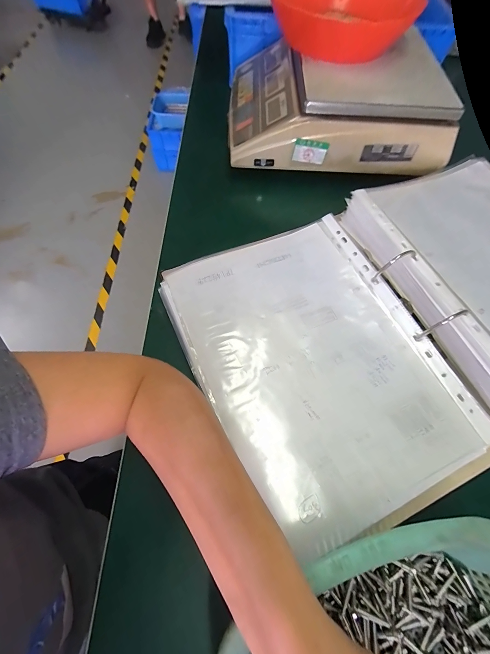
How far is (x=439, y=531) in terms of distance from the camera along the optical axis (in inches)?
7.29

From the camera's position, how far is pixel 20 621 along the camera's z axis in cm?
15.7

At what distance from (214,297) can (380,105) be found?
321mm

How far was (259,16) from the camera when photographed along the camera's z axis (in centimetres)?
45.3

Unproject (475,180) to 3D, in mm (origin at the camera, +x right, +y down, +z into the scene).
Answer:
(317, -202, 385)

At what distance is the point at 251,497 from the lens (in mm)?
170

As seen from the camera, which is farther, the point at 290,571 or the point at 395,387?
the point at 395,387

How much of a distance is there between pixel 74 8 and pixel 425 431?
285.3cm

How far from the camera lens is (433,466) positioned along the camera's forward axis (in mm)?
249

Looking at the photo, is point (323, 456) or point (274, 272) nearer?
point (323, 456)

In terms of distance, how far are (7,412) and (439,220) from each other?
45.8cm

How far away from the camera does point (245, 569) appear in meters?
0.149

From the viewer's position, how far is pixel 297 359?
29.4cm

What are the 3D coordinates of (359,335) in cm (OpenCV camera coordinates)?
(12.6, 0.9, 30.8)

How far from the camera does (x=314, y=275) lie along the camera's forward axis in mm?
341

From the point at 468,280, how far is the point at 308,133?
0.897ft

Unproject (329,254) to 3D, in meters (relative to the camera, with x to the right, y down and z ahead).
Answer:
(0.108, -0.093, 0.355)

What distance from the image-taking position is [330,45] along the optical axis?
1.258 feet

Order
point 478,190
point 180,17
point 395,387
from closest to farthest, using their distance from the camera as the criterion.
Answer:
1. point 395,387
2. point 478,190
3. point 180,17

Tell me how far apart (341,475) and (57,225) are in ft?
4.737

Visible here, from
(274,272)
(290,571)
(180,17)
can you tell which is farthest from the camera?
(180,17)

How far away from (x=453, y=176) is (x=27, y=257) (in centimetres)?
149.7

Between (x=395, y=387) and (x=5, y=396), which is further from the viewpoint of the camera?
(x=395, y=387)
